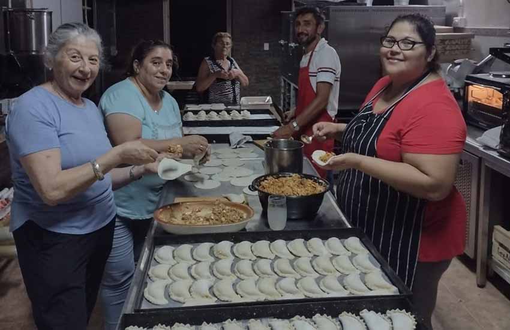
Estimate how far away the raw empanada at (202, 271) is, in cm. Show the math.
Opposite edges: (190, 270), (210, 270)
Actual size ≈ 6.7 cm
Size in the image = 210 − 190 = 20 px
Focal length ≈ 500 px
Distance from the camera = focal length × actual size ÷ size in the image = 500 × 6.7 ÷ 20 = 167.5 cm
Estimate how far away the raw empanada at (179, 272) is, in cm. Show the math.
Opposite edges: (168, 272), (188, 272)
Actual size ≈ 6.7 cm
Size in the image = 188 − 168 = 20 px
Distance from the camera = focal length × actual size ÷ size in the image = 500 × 6.7 ÷ 20 = 167.5 cm
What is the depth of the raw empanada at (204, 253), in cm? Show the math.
Opposite edges: (192, 257), (213, 257)
Actual size ≈ 7.1 cm
Size in the image = 213 − 192 = 21 px
Distance from the camera = focal length × actual size ÷ size in the image = 500 × 7.1 ÷ 21 = 169.0 cm
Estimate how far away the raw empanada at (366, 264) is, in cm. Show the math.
Opposite edges: (356, 255), (370, 272)
Actual size ≈ 7.5 cm
Size in the image = √((370 − 356)² + (272 − 255)²) = 22 px
Distance from the camera = focal length × actual size ÷ size in the image = 500 × 7.5 ÷ 22 = 170.5 cm
